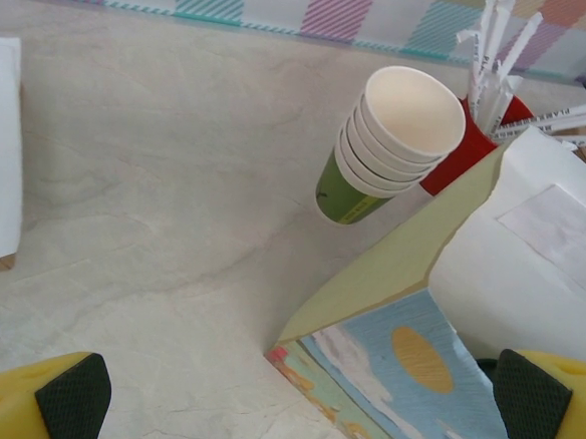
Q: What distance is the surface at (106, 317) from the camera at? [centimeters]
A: Close to 34.5 centimeters.
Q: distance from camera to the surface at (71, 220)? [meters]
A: 0.371 meters.
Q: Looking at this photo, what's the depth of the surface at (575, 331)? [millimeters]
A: Roughly 242 millimeters.
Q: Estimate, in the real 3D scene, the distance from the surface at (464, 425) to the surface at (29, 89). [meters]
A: Close to 0.484 meters.
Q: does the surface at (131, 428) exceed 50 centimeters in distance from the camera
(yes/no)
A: No
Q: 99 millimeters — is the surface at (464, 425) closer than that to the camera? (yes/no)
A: No
